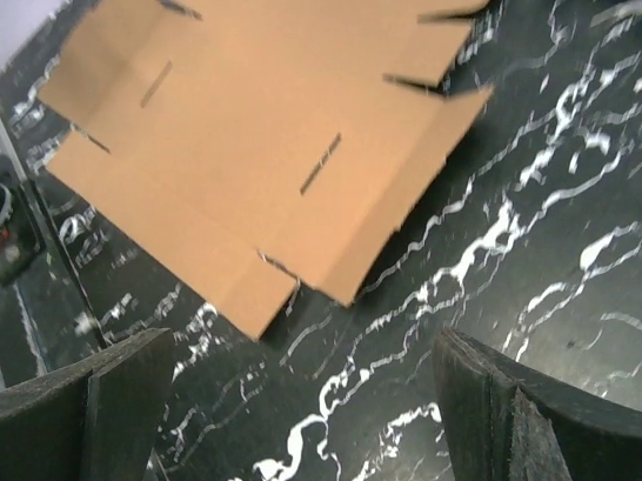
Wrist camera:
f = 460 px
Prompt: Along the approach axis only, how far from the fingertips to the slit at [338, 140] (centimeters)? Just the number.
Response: 26.1

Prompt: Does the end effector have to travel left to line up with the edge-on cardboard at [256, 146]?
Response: yes

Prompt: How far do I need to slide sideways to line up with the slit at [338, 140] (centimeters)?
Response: 2.4 to the right

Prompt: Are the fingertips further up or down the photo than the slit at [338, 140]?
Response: down

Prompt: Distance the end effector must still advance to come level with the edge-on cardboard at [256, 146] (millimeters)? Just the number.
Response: 289

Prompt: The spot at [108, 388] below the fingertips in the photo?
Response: yes

